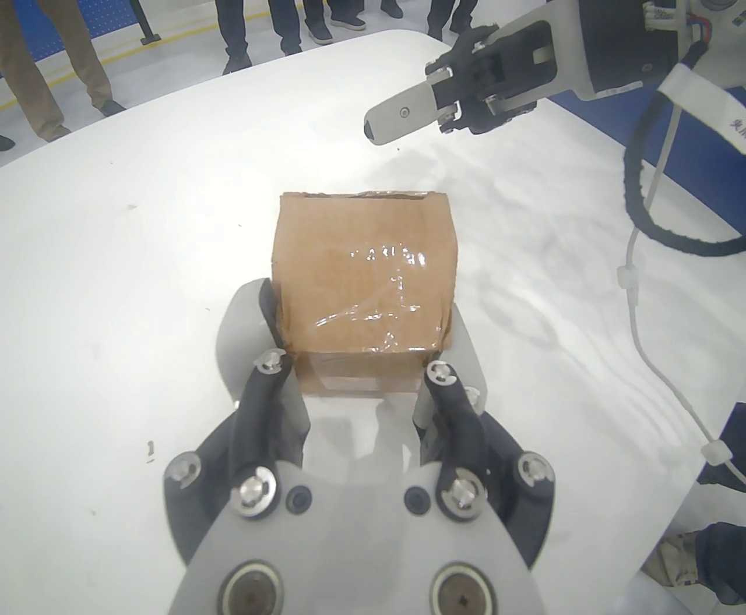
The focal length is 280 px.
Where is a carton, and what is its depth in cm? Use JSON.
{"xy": [364, 262], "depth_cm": 11.2}
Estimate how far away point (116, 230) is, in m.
0.229
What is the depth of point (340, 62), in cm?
36.3
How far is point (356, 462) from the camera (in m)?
0.153
